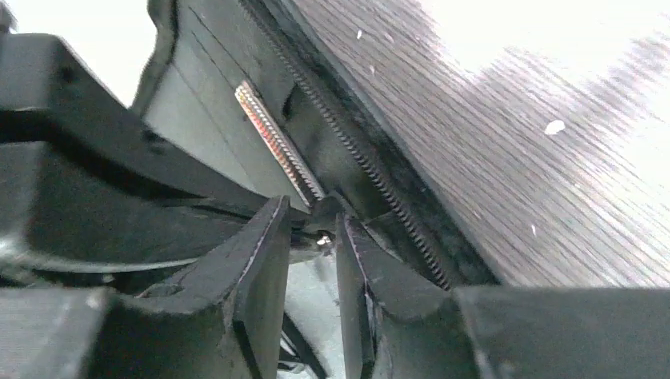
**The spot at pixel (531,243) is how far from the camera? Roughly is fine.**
16 cm from the camera.

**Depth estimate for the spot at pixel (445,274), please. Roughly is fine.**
Its depth is about 13 cm.

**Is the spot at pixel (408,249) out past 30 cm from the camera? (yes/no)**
No

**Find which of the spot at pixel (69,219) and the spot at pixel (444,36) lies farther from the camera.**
The spot at pixel (444,36), by depth.

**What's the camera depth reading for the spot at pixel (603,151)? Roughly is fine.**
Its depth is about 14 cm.

